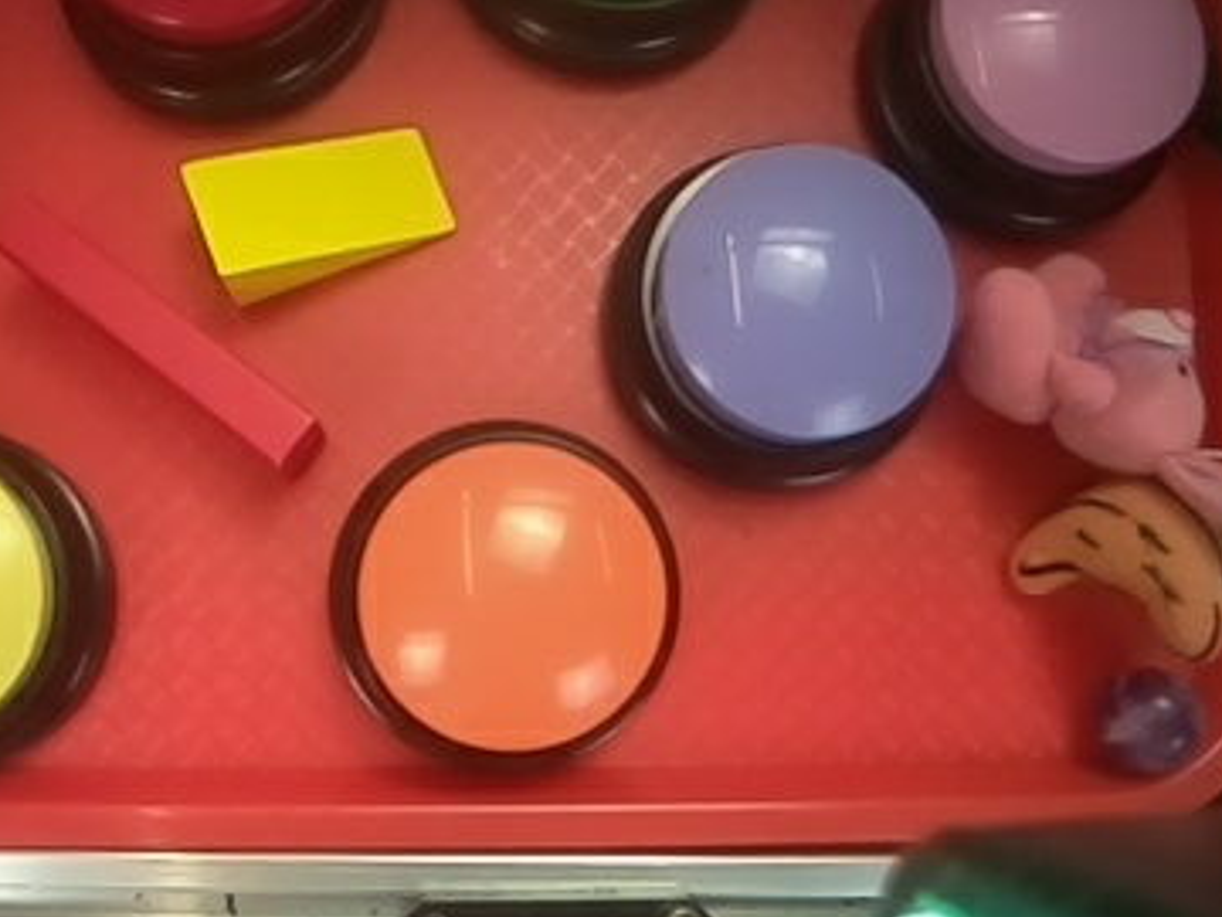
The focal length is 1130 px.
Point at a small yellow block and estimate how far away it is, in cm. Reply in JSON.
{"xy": [290, 219], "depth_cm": 27.3}
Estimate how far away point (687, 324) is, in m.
0.26
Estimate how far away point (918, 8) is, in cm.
27.2
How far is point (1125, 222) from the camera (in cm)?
29.5
